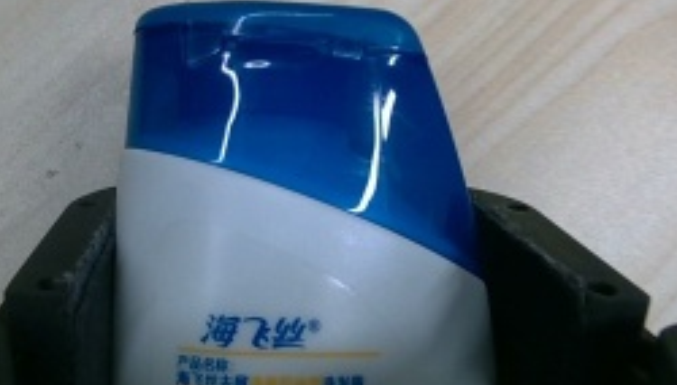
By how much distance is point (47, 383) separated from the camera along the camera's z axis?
0.06m

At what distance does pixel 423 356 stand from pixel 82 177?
7.0 centimetres

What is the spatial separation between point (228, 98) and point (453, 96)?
6.2 cm

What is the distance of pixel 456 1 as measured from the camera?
11.8cm

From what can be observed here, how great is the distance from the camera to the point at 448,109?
0.12 m

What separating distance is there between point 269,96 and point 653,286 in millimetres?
92

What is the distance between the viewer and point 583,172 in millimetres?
121

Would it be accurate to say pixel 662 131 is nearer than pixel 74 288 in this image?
No

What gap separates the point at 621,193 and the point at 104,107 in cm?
10.0

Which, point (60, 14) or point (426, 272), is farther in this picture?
point (60, 14)

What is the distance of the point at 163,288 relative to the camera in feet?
0.21

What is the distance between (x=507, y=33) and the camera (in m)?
0.12

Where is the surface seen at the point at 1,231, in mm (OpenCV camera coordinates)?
(-62, 7, 101)

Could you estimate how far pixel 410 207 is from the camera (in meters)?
0.07

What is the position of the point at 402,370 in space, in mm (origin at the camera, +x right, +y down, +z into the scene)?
(7, 20, 68)

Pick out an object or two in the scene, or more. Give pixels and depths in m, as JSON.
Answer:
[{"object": "white blue-capped plastic bottle", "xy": [293, 272], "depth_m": 0.065}]

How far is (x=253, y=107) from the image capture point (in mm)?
66

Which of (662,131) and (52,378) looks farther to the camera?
(662,131)
